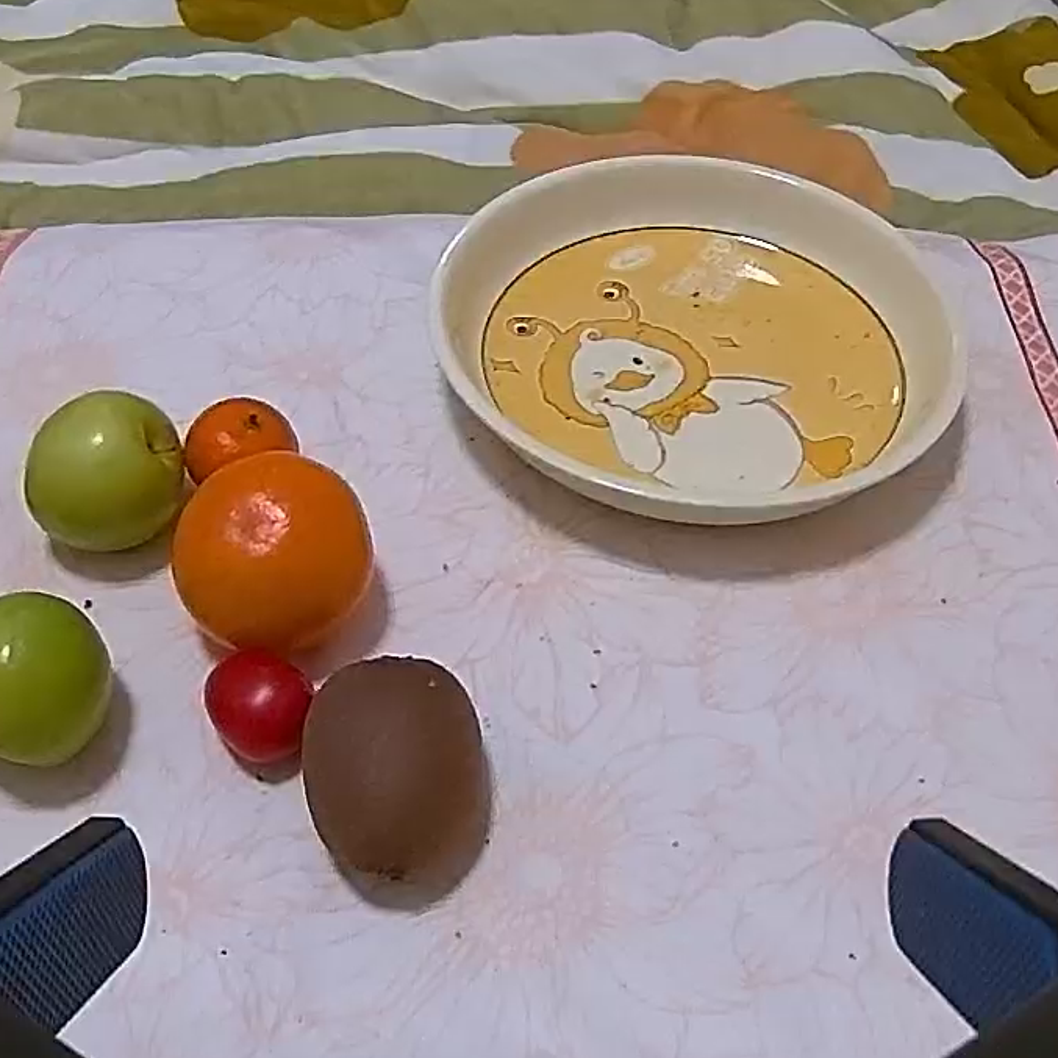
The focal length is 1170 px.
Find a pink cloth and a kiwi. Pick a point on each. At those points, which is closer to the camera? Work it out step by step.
Pink cloth: pixel (727, 719), depth ≈ 34.6 cm
Kiwi: pixel (393, 766), depth ≈ 30.3 cm
Comparison: 30.3 < 34.6
Closer to the camera: kiwi
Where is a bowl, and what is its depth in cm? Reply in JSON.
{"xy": [702, 503], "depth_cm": 35.5}
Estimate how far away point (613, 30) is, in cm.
90.1
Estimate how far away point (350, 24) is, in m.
0.937
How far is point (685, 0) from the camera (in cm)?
92.7
